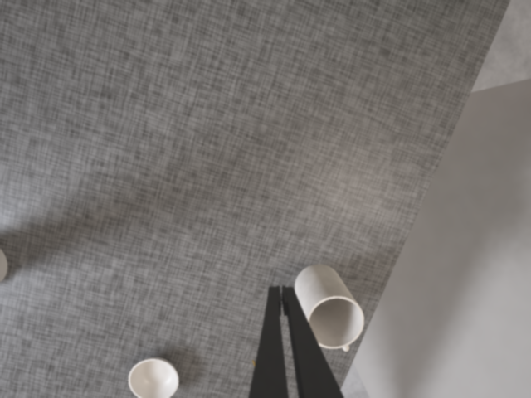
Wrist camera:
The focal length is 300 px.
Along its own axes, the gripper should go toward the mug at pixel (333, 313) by 11.0cm right and 21.1cm down.
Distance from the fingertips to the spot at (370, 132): 41.1cm.
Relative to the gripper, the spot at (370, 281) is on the right.
